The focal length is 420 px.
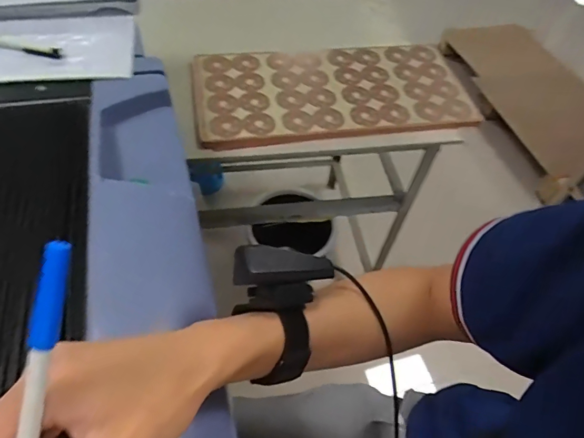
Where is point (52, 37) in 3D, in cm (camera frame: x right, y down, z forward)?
(-26.8, -20.4, 47.2)

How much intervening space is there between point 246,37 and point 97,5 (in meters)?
0.861

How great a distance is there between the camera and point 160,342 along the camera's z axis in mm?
248

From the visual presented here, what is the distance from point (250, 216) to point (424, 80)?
0.449m

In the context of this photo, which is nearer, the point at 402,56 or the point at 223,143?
the point at 223,143

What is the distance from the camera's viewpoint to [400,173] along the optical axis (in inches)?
36.44

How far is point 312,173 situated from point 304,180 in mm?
38

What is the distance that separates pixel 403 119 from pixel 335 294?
531 millimetres

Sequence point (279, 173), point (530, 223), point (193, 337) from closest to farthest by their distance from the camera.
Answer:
1. point (193, 337)
2. point (530, 223)
3. point (279, 173)

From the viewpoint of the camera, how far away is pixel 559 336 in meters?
0.240

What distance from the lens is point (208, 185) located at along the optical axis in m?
1.481

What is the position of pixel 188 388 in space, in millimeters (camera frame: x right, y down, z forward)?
(-59, 96, 238)

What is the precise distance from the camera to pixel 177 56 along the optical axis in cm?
125.4

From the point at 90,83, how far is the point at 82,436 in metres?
0.355

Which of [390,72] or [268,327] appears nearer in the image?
[268,327]

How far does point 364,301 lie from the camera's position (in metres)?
0.332

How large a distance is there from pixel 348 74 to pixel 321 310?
630mm

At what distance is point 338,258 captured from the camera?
1258mm

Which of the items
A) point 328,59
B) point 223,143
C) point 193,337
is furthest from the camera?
point 328,59

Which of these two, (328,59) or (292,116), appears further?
(328,59)

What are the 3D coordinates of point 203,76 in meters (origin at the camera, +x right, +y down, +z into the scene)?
(-0.169, -0.273, 0.804)

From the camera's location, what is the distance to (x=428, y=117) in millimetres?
776

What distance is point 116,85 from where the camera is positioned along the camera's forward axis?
442 millimetres
